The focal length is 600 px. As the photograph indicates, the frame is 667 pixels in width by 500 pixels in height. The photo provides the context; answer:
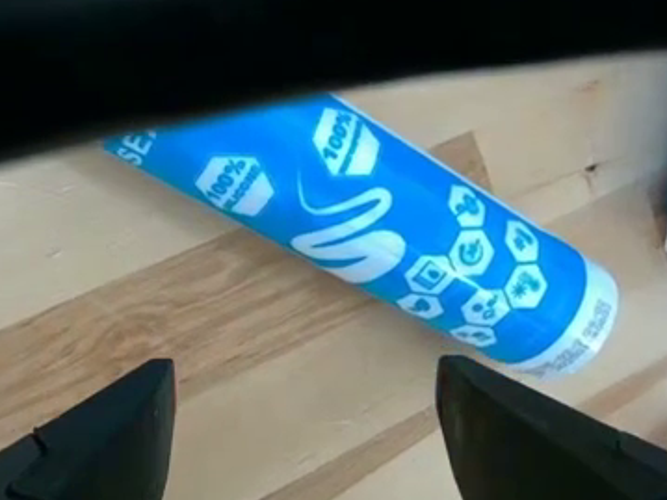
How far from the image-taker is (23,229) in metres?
0.18

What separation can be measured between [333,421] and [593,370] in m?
0.12

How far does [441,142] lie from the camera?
0.24 meters

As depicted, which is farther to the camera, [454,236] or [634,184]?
[634,184]

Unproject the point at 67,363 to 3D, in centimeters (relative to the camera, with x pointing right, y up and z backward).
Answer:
(-8.6, -3.6, -18.3)

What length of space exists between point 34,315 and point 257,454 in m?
0.09

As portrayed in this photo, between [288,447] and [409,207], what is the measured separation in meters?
0.10

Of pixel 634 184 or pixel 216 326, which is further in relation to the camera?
pixel 634 184

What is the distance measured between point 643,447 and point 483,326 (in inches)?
5.02

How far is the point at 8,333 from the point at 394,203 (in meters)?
0.12

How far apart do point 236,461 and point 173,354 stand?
4.5cm

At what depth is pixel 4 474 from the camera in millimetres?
60

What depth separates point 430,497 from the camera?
0.791 feet

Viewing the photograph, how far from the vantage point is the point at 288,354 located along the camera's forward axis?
0.707 ft

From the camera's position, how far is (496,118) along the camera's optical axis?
0.25m

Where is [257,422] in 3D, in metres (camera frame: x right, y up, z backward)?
(-0.027, -0.062, -0.211)

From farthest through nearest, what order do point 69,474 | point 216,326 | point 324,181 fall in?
point 216,326
point 324,181
point 69,474

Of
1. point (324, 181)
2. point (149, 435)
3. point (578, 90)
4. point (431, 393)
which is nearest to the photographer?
point (149, 435)

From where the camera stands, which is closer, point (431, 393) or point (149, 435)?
point (149, 435)

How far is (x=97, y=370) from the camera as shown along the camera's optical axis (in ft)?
0.61

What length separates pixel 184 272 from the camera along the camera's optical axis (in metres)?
0.20

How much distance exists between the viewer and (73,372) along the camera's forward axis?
0.603 ft

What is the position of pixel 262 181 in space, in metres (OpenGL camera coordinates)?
(-0.020, 0.019, -0.166)
